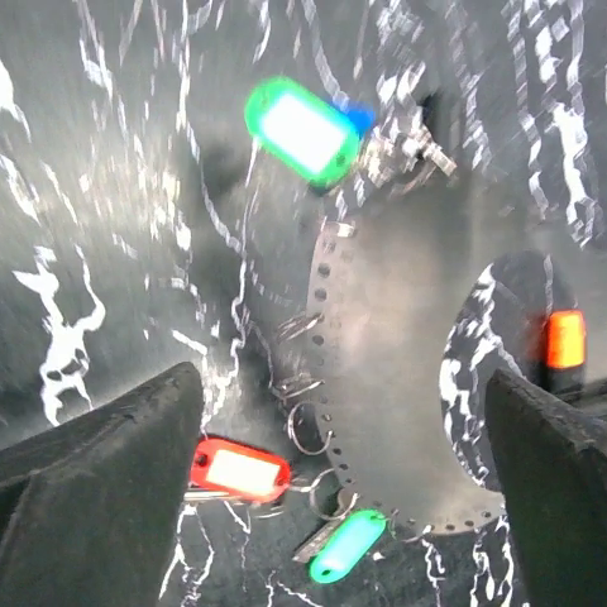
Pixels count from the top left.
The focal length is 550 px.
Q: Would shifting the red key @ [239, 468] to the left, in the camera's view, reduce its clearance from the teal-green key @ [345, 544]?
A: No.
Q: If a vertical crop line were drawn between the teal-green key @ [345, 544] and the red key @ [239, 468], which side, left or right, should you keep to retain the red key @ [239, 468]?
A: Left.
